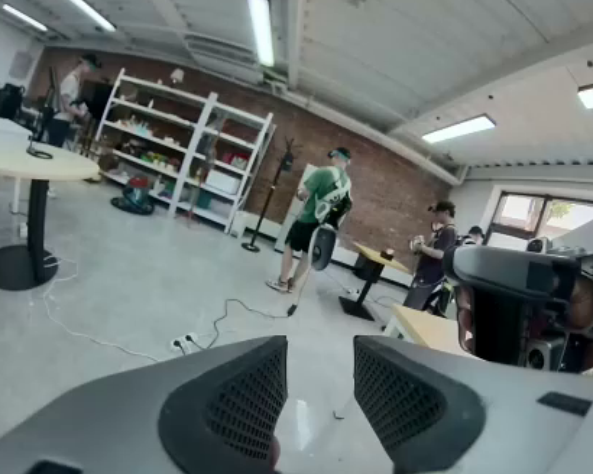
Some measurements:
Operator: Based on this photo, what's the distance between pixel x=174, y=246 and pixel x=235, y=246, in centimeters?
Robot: 93.3
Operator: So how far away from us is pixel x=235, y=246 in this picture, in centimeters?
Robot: 310.8
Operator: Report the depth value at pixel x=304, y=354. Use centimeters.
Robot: 146.9
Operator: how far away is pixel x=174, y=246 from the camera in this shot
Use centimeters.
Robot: 231.5
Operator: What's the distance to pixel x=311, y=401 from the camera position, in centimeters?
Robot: 108.2
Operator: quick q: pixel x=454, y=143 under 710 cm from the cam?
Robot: Yes.
